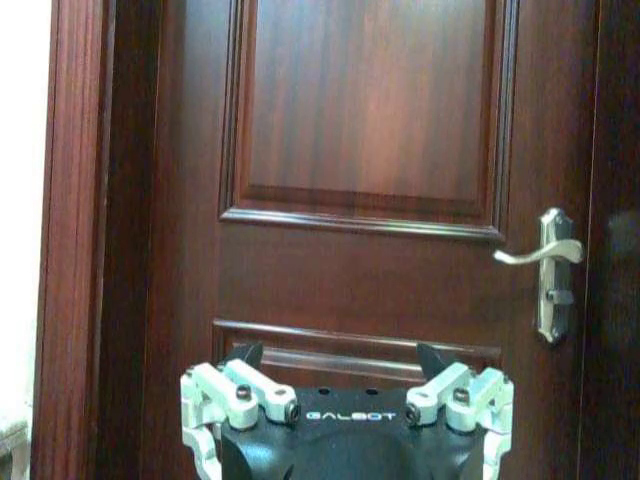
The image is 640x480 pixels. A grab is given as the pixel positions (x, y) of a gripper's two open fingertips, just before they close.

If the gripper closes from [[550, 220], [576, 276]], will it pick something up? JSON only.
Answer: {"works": true}

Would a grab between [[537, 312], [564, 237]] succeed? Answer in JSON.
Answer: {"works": true}

